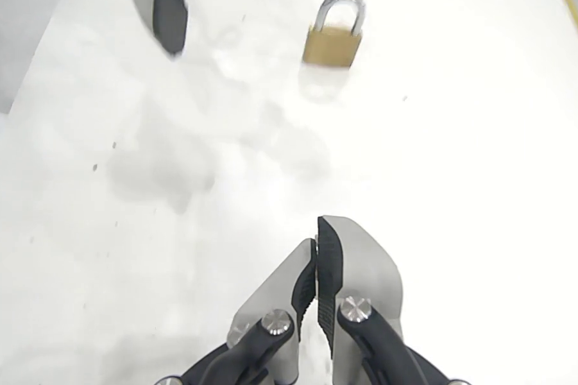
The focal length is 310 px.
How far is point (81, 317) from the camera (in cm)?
17.2
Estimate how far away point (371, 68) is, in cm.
28.5
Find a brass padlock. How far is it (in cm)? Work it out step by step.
Position in the image: (329, 46)
Endpoints: (314, 23), (361, 34)
Apparent size = sqrt((361 - 314)**2 + (34 - 23)**2) = 48 px
Real size ~ 4.0 cm
Distance from the camera = focal length * real size / apparent size = 310 * 4.0 / 48 = 25.8 cm
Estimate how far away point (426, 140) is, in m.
0.27
